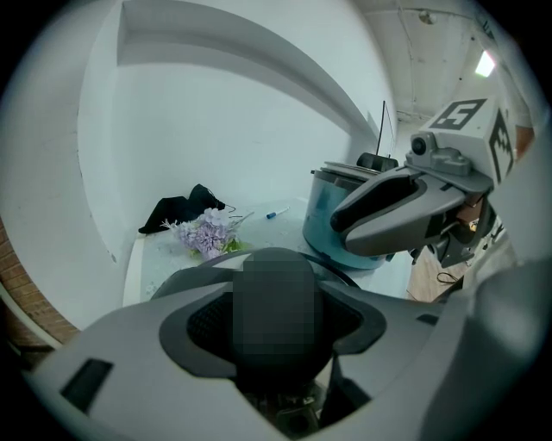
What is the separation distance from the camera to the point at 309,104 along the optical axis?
2.072 ft

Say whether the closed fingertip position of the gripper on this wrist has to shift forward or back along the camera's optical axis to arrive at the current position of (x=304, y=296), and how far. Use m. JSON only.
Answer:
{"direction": "back", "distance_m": 0.023}

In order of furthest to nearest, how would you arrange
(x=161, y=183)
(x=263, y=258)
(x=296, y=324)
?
(x=161, y=183) > (x=263, y=258) > (x=296, y=324)

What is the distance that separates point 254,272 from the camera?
0.099 m

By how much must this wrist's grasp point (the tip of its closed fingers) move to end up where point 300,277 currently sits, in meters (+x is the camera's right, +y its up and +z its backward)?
(0.012, 0.006, 0.012)

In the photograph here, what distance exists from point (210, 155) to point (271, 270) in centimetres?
51.4

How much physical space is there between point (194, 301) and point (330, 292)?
0.091 m

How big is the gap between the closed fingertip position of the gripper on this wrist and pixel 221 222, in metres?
0.193

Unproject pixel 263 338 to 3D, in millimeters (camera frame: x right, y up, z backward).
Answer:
(-8, -74, -63)

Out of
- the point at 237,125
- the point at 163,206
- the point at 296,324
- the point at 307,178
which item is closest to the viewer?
the point at 296,324

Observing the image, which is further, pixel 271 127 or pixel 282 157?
pixel 282 157

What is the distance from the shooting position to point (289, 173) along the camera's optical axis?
0.762m

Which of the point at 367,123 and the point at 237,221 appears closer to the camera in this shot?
the point at 237,221

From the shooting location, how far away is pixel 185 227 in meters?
0.224

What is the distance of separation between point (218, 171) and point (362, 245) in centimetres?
55.2

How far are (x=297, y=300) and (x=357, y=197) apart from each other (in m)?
0.110

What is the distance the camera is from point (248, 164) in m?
0.569

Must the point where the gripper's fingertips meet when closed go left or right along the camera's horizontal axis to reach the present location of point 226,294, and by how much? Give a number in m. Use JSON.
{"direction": "left", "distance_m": 0.043}

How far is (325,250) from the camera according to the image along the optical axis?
263 mm

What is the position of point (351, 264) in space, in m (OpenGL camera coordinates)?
(0.154, -0.094, -0.236)

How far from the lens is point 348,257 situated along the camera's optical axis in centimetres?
23.4

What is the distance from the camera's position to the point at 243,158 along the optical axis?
21.31 inches

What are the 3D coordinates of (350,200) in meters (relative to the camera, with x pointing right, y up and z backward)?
(0.077, 0.019, -0.123)

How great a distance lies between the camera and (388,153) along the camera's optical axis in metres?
1.449

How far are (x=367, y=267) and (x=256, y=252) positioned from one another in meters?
0.252

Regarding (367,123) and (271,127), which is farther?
(367,123)

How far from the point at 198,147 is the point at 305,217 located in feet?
1.482
